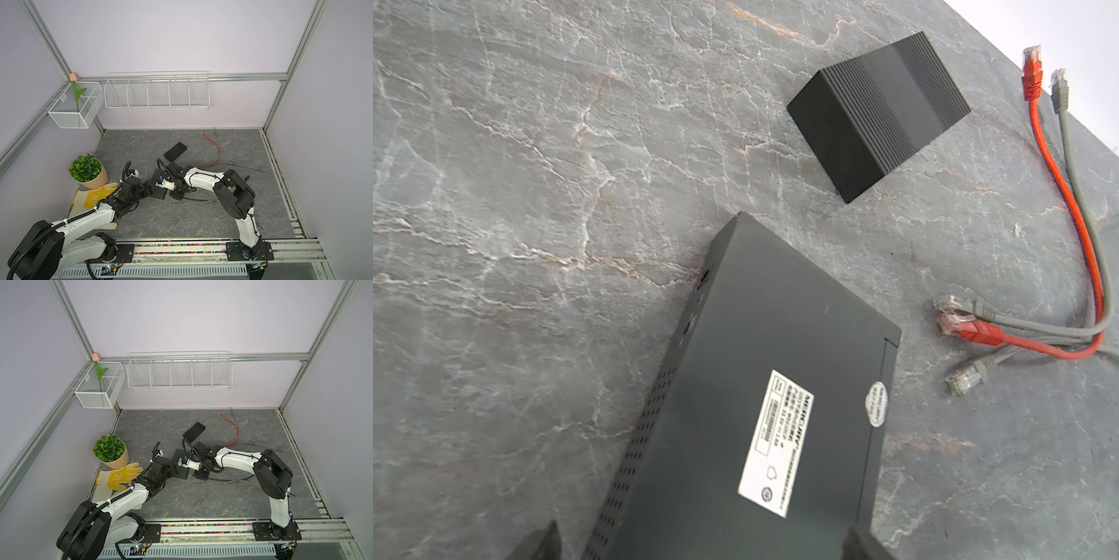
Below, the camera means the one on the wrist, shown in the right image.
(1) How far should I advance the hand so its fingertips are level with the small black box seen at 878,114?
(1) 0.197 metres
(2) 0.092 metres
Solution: (1)
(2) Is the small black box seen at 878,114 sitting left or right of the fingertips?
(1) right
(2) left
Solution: (1)
